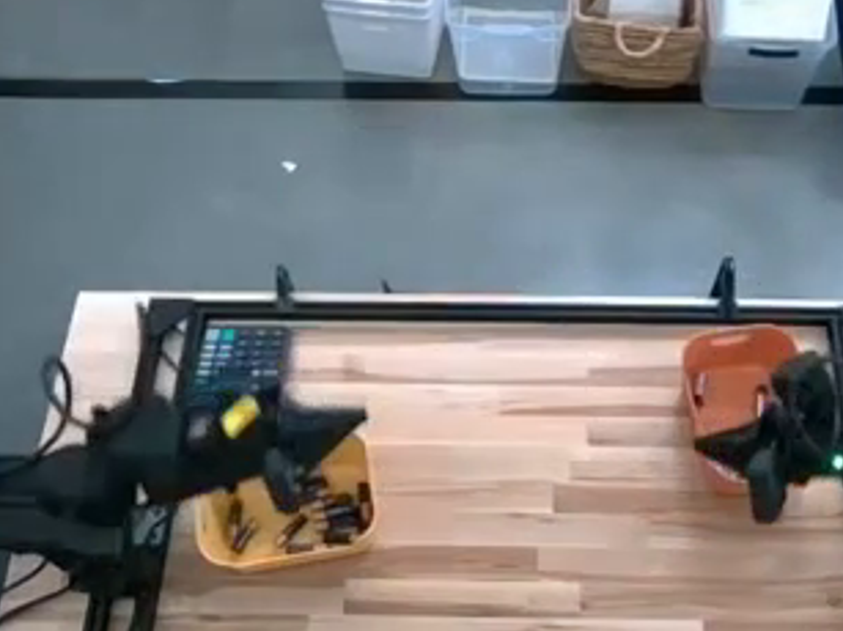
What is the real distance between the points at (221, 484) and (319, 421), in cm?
10.7
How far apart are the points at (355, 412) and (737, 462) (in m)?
0.357
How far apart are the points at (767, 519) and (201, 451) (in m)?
0.500
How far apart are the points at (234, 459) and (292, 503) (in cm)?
8.2
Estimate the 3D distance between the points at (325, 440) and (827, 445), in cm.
44.8
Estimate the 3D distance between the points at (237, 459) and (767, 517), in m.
0.467
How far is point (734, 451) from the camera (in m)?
0.792
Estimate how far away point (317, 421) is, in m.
0.819
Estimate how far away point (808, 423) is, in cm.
72.0
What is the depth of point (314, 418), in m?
0.831
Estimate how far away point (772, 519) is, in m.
0.714
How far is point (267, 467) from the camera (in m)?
0.743
